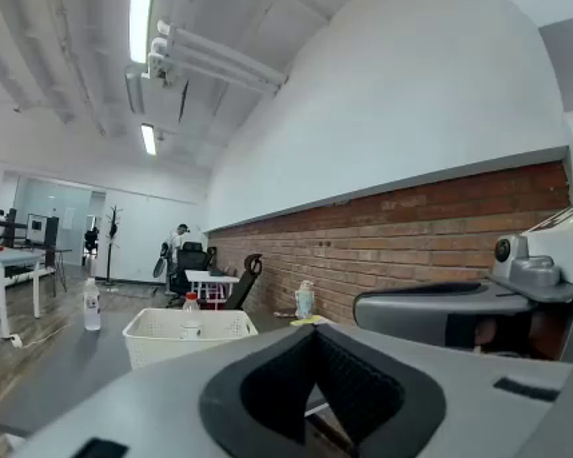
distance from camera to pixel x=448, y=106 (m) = 0.50
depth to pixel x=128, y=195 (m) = 4.26
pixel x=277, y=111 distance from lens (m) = 1.83
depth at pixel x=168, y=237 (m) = 4.71
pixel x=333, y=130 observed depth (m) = 1.05
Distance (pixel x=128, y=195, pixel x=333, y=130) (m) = 5.19
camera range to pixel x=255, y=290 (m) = 2.02
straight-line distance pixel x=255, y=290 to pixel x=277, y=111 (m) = 1.81
